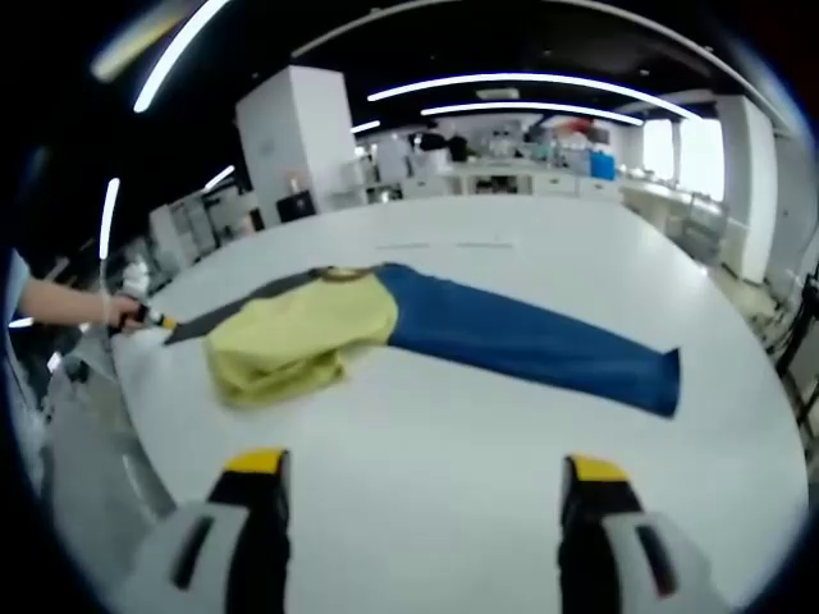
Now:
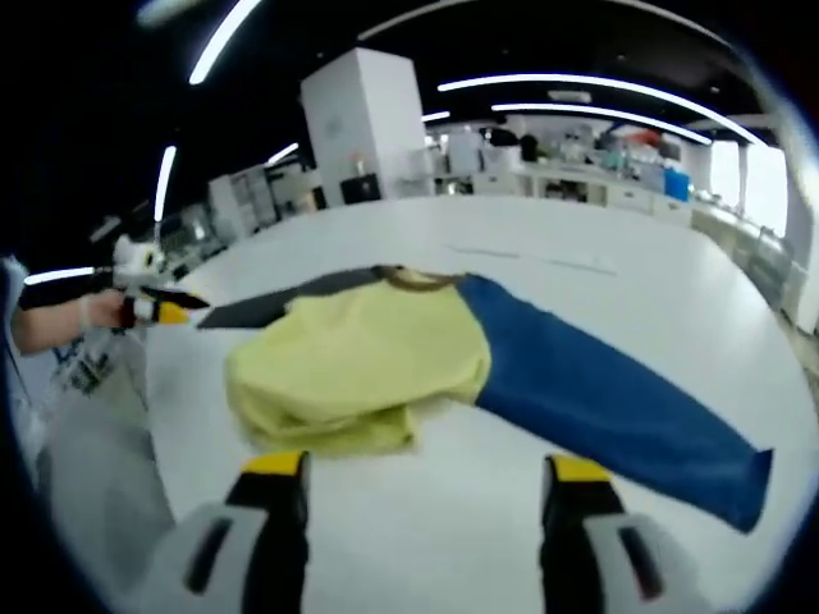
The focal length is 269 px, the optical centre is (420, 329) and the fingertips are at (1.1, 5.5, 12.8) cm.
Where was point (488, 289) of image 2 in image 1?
[400, 272]
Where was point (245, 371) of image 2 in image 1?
[219, 345]
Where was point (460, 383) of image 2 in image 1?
[373, 332]
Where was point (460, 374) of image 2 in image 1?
[373, 326]
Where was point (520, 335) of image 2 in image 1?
[423, 298]
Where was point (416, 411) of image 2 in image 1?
[345, 353]
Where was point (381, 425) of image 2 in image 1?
[321, 367]
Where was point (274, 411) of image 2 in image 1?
[245, 369]
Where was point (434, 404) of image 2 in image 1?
[358, 348]
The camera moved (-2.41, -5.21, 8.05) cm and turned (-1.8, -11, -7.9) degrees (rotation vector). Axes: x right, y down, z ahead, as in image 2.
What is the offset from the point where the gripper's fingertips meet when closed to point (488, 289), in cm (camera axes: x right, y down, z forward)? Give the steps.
In image 1: (400, 272)
Lens distortion: too large to triangulate
Depth by eye: about 33.1 cm
Right of the camera: about 8.6 cm
Down from the camera: about -5.0 cm
From the fingertips = (right, down, depth) - fingertips = (8.6, -5.0, 33.1) - (1.1, 5.5, 12.8) = (7.5, -10.5, 20.3) cm
Between the fingers? no
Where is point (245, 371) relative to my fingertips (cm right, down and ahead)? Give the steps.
In image 1: (219, 345)
Lens distortion: too large to triangulate
Depth by eye: about 17.7 cm
Right of the camera: about -13.8 cm
Down from the camera: about 3.3 cm
From the fingertips = (right, down, depth) - fingertips = (-13.8, 3.3, 17.7) - (1.1, 5.5, 12.8) = (-14.9, -2.2, 4.9) cm
Between the fingers? no
